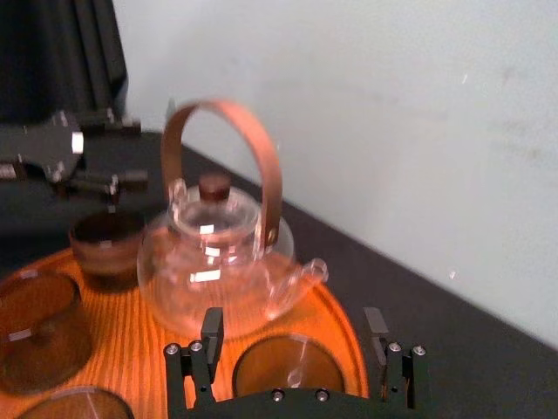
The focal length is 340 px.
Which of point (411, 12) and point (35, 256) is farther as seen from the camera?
point (35, 256)

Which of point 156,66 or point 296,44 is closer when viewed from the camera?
point 296,44

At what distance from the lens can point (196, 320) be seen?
280 millimetres

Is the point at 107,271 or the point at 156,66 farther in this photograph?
the point at 156,66

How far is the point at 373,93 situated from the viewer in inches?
15.67

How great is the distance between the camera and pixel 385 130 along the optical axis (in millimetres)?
400

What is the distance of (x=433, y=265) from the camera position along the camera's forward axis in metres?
0.40

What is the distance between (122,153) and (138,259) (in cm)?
45.0

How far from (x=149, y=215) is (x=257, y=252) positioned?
26.1 centimetres

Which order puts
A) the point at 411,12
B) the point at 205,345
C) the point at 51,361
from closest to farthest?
1. the point at 205,345
2. the point at 51,361
3. the point at 411,12

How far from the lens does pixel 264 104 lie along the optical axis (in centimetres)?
53.7

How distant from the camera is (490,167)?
1.086ft

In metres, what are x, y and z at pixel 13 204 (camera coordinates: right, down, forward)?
(-0.377, -0.014, 0.479)

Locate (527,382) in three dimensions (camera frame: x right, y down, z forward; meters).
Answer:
(0.208, 0.141, 0.287)

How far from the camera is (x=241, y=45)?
0.54m

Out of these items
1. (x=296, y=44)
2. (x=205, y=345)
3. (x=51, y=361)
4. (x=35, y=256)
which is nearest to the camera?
(x=205, y=345)

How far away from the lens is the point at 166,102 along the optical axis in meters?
0.76

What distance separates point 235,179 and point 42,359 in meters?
0.42

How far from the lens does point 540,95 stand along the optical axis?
0.29 m

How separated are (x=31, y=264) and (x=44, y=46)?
70.5 centimetres

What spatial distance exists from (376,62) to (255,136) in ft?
0.74

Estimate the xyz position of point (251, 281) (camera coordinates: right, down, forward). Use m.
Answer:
(-0.024, 0.053, 0.276)

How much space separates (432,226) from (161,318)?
0.30 m
